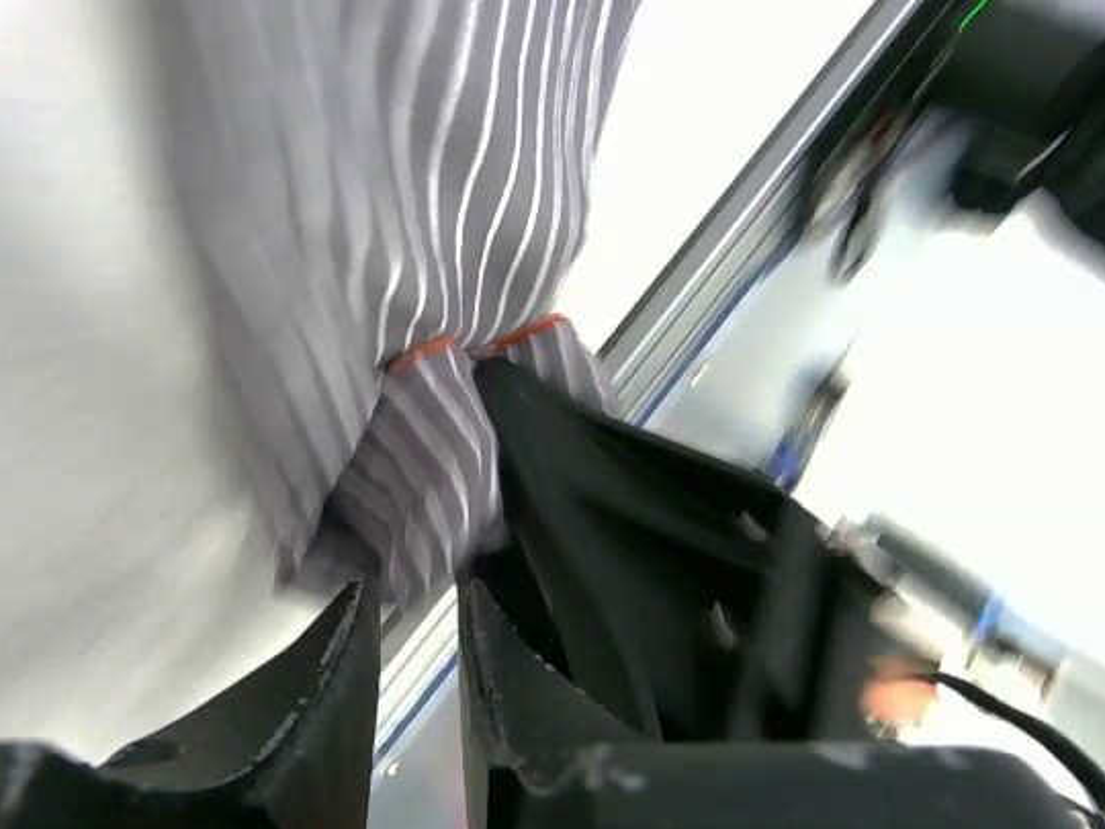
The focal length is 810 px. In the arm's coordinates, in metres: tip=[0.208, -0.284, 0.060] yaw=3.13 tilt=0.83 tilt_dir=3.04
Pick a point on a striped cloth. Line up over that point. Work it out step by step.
Striped cloth: pixel (379, 158)
Where the gripper would land: (267, 461)
Error right in the picture ≈ 0.036 m
Error up in the picture ≈ 0.052 m
Picture right, in the arm's axes = (cos(yaw), sin(yaw)) = (cos(3.13), sin(3.13)) = (-1.000, 0.012)
Picture up, in the arm's axes = (-sin(yaw), cos(yaw)) = (-0.012, -1.000)
Move = error right × picture right + error up × picture up = 0.036 × (-1.000, 0.012) + 0.052 × (-0.012, -1.000) = (-0.037, -0.052) m
Target = tip + move = (0.208, -0.284) + (-0.037, -0.052) = (0.171, -0.336) m
Length of the move = √((-0.037)² + (-0.052)²) = 0.064 m
Lined up before moving (within 0.02 m)? 0.064 ≥ 0.02, so no
